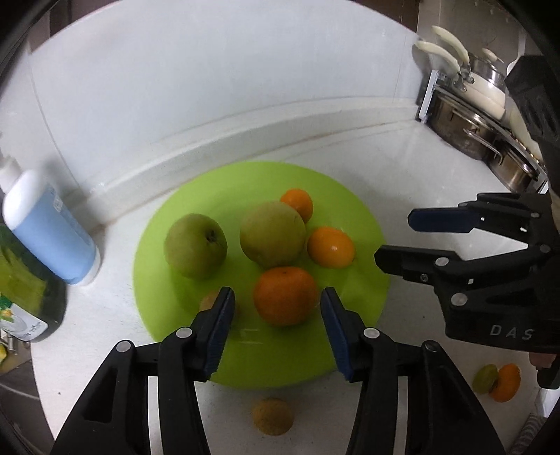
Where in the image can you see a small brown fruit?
(210, 301)

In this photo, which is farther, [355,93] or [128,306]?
[355,93]

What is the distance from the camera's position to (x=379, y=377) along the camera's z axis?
0.172ft

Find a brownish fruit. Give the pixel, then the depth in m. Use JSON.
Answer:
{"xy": [272, 417], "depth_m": 0.095}

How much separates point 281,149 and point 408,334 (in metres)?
0.278

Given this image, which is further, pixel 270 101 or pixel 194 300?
pixel 270 101

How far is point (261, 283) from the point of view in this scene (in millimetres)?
131

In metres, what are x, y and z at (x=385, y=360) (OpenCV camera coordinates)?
(0.038, 0.043, 0.059)

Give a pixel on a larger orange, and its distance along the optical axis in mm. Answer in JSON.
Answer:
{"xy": [285, 296], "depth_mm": 123}

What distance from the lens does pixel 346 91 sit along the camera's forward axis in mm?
292

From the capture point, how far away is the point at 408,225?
0.211 meters

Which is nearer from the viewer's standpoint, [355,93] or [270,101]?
[270,101]

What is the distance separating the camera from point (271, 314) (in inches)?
4.84

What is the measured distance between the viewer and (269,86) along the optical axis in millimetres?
228

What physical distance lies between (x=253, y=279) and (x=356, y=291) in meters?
0.082

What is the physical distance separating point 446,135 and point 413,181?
0.305m

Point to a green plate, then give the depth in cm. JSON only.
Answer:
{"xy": [245, 361], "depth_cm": 12.3}

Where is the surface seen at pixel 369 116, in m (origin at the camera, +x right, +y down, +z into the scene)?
(0.181, -0.238, 0.345)

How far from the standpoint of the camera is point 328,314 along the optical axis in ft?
0.324

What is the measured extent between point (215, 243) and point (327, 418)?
0.153 metres

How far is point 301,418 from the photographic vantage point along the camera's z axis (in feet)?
0.357
